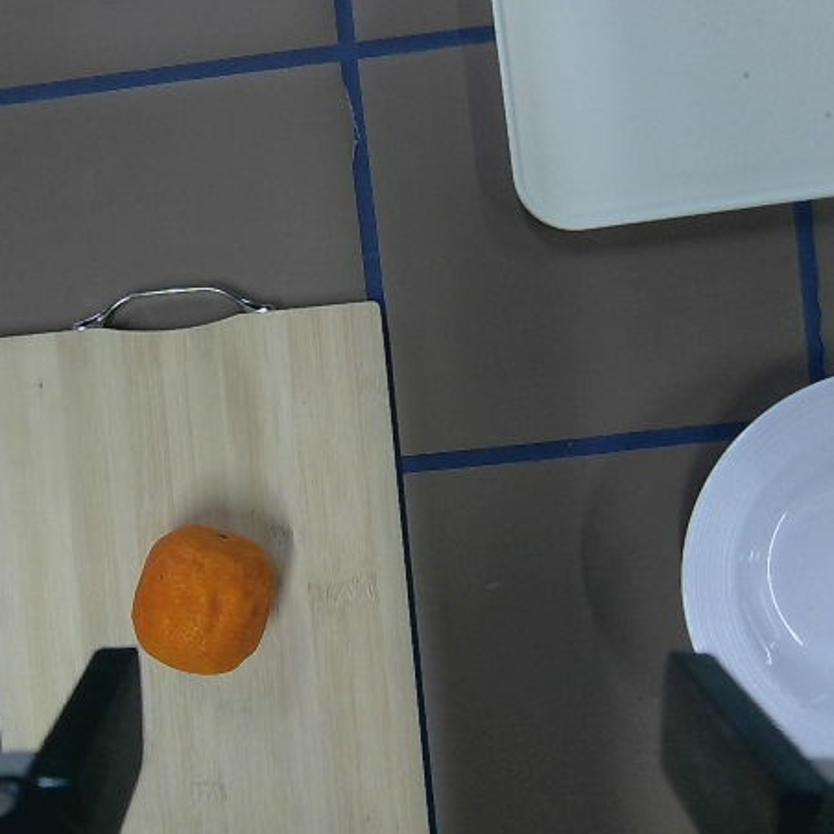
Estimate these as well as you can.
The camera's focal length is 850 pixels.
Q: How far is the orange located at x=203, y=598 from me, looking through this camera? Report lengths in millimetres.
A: About 428 millimetres.
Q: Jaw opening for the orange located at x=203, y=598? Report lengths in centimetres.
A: About 6.8 centimetres.
